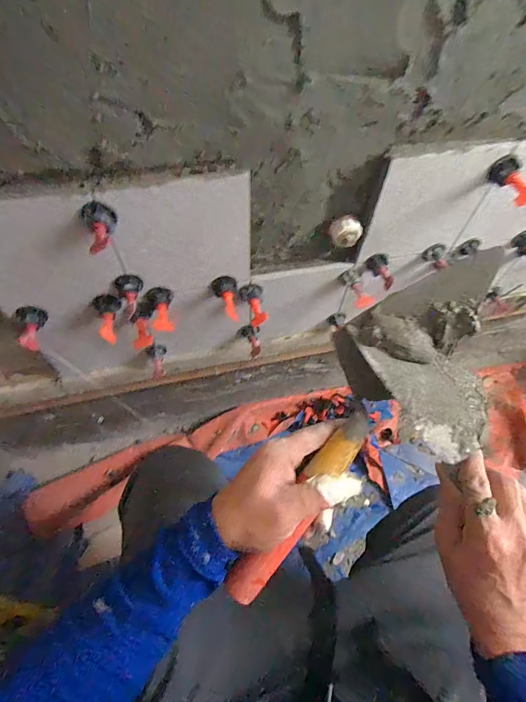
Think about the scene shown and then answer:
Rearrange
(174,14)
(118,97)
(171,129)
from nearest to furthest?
(174,14)
(118,97)
(171,129)

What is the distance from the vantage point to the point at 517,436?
0.916 metres

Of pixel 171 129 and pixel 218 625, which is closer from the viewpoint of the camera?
pixel 171 129

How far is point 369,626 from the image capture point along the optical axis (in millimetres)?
429

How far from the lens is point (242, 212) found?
0.386 metres

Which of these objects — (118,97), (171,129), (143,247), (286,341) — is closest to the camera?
(118,97)

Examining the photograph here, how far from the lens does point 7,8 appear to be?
0.230 metres

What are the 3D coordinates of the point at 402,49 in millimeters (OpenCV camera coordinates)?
(118, -256, 300)

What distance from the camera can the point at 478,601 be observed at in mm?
291

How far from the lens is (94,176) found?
31.9 cm

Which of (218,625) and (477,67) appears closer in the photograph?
(477,67)

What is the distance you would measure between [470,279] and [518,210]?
293 mm

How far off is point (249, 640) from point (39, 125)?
55.9 cm

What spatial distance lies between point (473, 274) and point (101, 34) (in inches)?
13.19

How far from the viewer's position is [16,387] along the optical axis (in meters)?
0.543

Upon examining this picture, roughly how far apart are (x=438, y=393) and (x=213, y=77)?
0.321 metres

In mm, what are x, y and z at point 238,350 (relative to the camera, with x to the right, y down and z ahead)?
(-41, -1, 596)

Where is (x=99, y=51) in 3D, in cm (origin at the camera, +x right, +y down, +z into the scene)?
(-12.1, -22.1, 26.1)

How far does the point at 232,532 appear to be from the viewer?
280 mm

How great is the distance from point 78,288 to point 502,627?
536mm

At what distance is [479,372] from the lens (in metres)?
1.023

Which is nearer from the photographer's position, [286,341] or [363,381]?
[363,381]

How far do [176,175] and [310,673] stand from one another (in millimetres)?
562
